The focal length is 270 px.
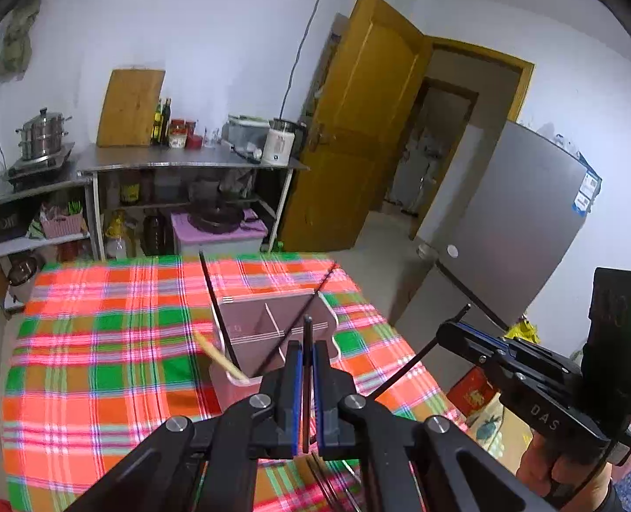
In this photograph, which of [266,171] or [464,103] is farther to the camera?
[464,103]

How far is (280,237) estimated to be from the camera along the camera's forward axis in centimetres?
184.1

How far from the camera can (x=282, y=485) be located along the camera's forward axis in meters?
0.245

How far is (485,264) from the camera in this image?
1.012 metres

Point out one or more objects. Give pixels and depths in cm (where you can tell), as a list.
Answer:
- black chopstick (307, 336)
- pink utensil caddy (268, 331): 33.2 cm
- grey fridge (508, 236): 92.1 cm
- yellow door (355, 126): 161.9 cm
- plaid cloth (93, 366): 27.0 cm

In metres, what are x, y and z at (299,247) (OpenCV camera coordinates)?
(-0.122, -0.060, 2.002)

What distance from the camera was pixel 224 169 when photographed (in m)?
1.520

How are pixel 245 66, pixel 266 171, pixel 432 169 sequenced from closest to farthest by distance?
pixel 245 66 → pixel 266 171 → pixel 432 169

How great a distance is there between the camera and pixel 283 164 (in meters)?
1.368

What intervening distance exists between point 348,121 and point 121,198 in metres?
1.430

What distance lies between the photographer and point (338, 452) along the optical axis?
62mm

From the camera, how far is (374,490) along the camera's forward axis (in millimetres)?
42

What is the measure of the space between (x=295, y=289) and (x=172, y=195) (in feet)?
4.002

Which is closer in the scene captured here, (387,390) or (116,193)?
(387,390)

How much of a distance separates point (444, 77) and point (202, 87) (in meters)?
2.740

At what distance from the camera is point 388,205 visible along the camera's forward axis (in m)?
3.720

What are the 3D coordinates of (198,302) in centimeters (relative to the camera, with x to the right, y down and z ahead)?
(-21.7, 8.3, 46.2)

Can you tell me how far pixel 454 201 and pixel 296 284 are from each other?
2725mm
